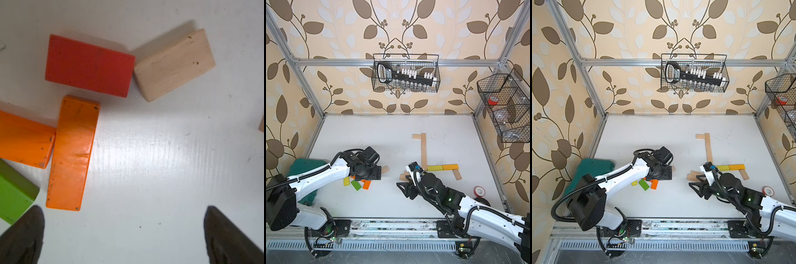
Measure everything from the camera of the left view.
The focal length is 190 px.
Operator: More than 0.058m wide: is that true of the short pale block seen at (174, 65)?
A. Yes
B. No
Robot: B
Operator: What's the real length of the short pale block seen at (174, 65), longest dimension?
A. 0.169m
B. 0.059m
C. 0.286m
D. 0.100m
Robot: B
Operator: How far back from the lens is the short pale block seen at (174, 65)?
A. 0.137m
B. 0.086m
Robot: A
